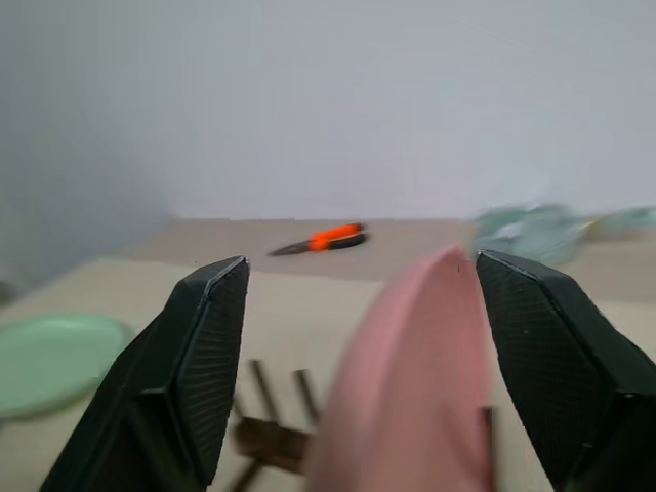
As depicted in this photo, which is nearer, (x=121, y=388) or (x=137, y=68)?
(x=121, y=388)

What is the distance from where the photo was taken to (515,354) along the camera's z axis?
82 millimetres

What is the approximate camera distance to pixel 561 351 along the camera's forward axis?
66 millimetres

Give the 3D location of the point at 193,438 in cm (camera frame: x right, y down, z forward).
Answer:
(-2.0, 3.0, 6.4)

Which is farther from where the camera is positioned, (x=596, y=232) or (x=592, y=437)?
(x=596, y=232)

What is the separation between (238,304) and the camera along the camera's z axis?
3.64 inches

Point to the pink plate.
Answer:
[409, 378]

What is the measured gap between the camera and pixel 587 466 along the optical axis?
63mm

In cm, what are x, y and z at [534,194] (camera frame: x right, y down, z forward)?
(29.8, -7.2, 56.5)

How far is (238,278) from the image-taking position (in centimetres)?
9.3

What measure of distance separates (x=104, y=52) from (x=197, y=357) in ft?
3.09

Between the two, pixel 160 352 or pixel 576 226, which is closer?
pixel 160 352

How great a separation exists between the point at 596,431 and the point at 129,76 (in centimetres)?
93.9

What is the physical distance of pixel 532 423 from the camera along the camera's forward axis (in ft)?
0.25

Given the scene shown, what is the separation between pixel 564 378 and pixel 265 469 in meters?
0.27

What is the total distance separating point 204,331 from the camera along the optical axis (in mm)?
69

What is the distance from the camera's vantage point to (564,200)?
0.55m

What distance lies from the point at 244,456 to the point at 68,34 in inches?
35.65
